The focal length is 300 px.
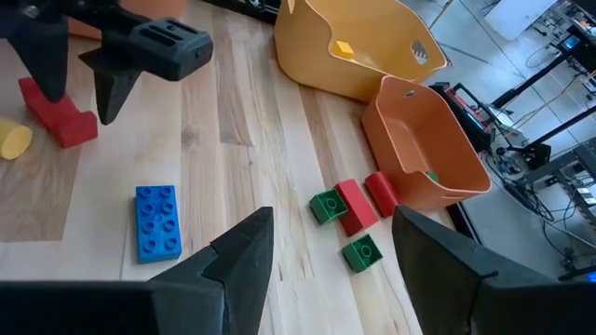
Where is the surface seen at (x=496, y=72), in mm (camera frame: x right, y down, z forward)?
(2518, -1263, 3891)

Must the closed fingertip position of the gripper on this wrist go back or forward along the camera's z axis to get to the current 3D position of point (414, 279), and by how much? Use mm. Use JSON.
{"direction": "back", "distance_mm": 23}

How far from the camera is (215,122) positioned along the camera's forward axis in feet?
1.203

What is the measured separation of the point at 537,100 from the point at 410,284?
15.186 feet

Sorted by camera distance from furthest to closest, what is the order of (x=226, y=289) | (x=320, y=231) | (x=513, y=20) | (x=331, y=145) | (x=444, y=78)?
(x=513, y=20) → (x=444, y=78) → (x=331, y=145) → (x=320, y=231) → (x=226, y=289)

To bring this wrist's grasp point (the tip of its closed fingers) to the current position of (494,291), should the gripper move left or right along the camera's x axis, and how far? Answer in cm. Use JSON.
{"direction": "right", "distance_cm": 2.4}

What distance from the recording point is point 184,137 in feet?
1.098

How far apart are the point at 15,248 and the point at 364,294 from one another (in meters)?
0.310

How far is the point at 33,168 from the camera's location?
249 millimetres

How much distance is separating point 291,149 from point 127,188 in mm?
197

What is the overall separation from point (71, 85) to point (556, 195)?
11.802 feet

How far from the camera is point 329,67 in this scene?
0.452m

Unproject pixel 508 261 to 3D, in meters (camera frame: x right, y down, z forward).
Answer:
(0.044, 0.020, 0.065)

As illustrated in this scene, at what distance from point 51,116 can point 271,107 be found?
0.807 feet

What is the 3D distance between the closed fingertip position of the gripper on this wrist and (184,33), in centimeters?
16.3

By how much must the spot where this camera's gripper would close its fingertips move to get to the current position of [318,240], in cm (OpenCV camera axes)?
(0.6, 6.3, 23.3)

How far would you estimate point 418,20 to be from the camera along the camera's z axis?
1.835 feet

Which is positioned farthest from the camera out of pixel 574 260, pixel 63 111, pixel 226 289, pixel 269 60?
pixel 574 260

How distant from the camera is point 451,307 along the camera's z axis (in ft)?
0.224

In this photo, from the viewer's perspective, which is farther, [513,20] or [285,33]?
[513,20]

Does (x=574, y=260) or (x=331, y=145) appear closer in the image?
(x=331, y=145)

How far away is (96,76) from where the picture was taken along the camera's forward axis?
8.39 inches

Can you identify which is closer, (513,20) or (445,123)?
(445,123)

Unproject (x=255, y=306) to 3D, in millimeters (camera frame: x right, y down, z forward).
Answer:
(-14, 39, 84)

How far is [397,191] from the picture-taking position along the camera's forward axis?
413 mm

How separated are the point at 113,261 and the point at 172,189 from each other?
74 mm

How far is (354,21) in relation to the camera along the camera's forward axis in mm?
581
